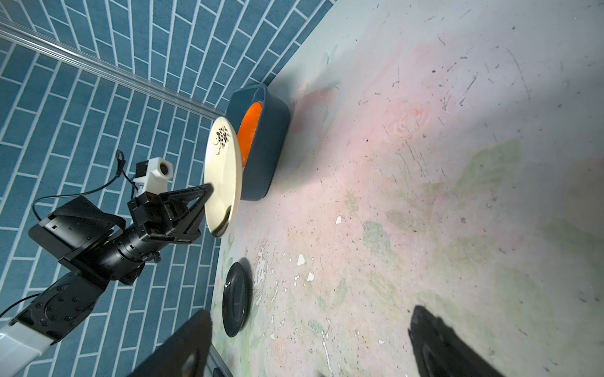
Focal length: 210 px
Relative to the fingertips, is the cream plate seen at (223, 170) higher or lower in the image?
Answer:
higher
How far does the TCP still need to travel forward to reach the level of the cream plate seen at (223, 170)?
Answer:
~23.3 cm
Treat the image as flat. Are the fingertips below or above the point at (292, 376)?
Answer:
above
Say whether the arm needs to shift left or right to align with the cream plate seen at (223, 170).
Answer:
left
